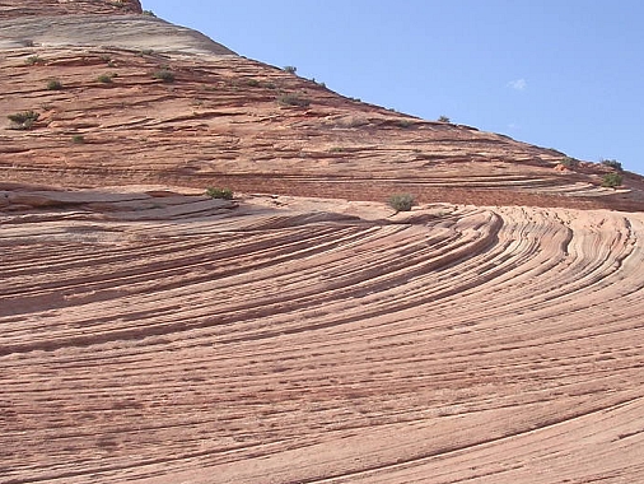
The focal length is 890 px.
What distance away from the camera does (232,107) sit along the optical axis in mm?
21325

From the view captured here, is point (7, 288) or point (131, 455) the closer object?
point (131, 455)

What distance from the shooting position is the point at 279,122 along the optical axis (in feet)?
66.2

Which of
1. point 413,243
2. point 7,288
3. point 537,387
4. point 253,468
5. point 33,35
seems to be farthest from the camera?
point 33,35

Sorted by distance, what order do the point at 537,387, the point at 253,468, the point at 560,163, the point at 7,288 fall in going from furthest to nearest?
the point at 560,163
the point at 7,288
the point at 537,387
the point at 253,468

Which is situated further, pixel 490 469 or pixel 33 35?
pixel 33 35

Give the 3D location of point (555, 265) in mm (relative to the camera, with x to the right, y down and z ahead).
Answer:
(2887, 291, 10883)

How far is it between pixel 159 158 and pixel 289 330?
989cm

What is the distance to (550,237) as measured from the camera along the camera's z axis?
12.1 m

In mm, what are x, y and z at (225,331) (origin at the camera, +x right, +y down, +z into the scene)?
(-907, 848, 8446)

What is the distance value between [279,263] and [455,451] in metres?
4.27

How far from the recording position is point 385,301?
31.0ft

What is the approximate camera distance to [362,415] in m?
6.89

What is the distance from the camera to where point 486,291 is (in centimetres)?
991

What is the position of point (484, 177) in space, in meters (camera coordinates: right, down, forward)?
(3.23, -1.28, 17.55)

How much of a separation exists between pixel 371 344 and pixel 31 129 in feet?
45.3

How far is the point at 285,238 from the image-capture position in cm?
1085

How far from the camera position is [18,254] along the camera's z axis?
9489mm

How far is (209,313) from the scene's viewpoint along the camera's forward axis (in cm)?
878

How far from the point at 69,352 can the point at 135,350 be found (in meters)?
0.56

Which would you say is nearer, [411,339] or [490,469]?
[490,469]

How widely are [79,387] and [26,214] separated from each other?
13.8ft

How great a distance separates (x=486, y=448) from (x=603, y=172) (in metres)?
14.6
